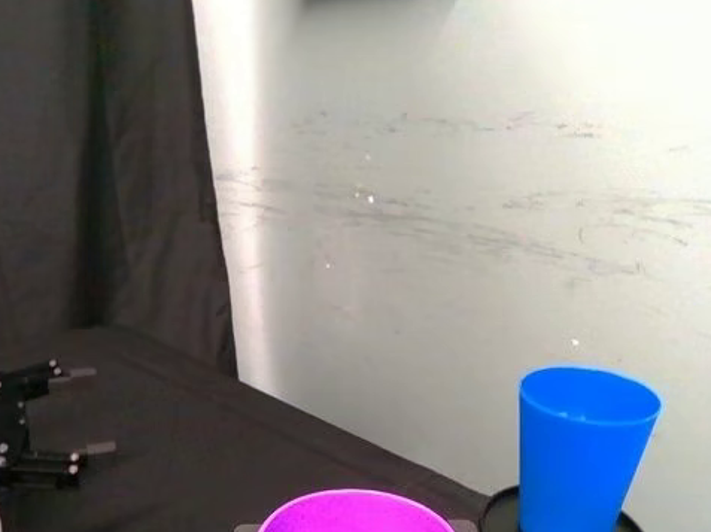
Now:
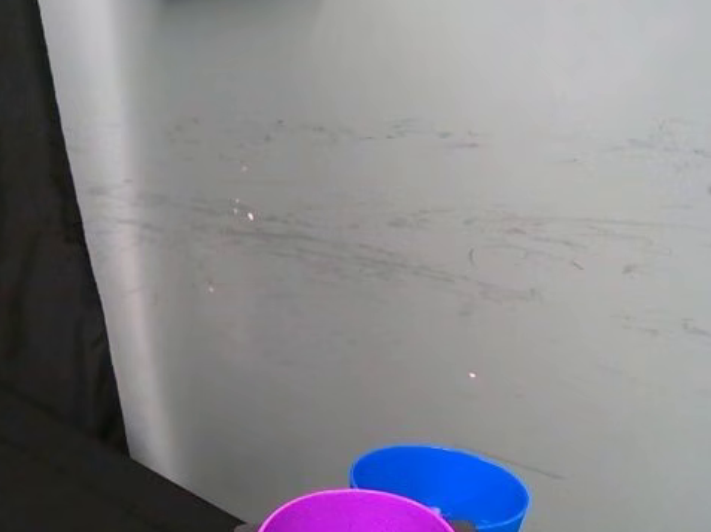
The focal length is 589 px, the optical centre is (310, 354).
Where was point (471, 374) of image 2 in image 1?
[574, 340]
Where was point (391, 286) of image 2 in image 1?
[502, 262]
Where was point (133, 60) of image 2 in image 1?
[268, 60]
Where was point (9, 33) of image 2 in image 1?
[169, 39]
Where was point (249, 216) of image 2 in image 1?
[370, 199]
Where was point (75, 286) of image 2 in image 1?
[207, 260]
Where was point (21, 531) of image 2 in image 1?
[205, 445]
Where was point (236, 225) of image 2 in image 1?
[356, 207]
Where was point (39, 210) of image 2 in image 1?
[182, 192]
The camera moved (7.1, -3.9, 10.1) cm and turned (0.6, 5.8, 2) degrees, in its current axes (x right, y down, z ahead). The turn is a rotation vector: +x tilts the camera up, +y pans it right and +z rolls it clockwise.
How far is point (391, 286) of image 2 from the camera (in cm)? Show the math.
Match in image 1: (502, 262)
Lens distortion: small
Without the rotation = (502, 262) rotated by (-0.6, -5.8, -2) degrees = (435, 265)
Parallax in x = 435 - 391 = 44 px
Pixels from centre = 435 - 310 = 125 px
Depth = (focal length * move right - pixels from centre * move ahead) / parallax = (589 * 7.1 - 125 * 10.1) / 44 = (4181.9 - 1262.5) / 44 = 2919.4 / 44 = 66.4 cm
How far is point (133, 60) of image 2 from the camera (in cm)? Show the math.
Match in image 1: (268, 60)
Lens distortion: small
Without the rotation = (268, 60) rotated by (-0.6, -5.8, -2) degrees = (198, 67)
Parallax in x = 198 - 133 = 65 px
Pixels from centre = 198 - 310 = -112 px
Depth = (focal length * move right - pixels from centre * move ahead) / parallax = (589 * 7.1 - (-112) * 10.1) / 65 = (4181.9 - (-1131.2)) / 65 = 5313.1 / 65 = 81.7 cm
